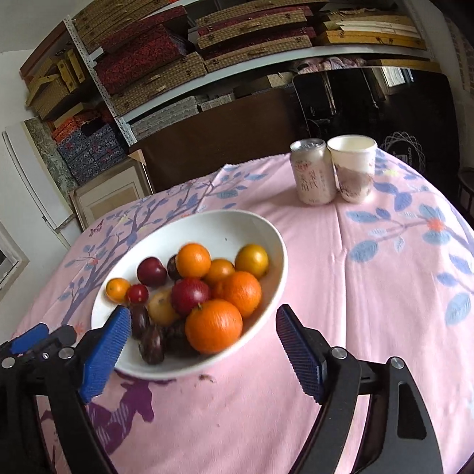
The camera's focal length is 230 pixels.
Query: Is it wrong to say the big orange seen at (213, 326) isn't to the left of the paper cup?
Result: yes
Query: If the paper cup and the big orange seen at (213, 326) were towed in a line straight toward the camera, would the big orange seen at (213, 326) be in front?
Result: yes
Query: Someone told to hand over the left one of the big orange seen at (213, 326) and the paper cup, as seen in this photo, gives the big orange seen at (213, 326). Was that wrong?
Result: no
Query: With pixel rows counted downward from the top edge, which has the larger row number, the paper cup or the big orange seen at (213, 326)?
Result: the big orange
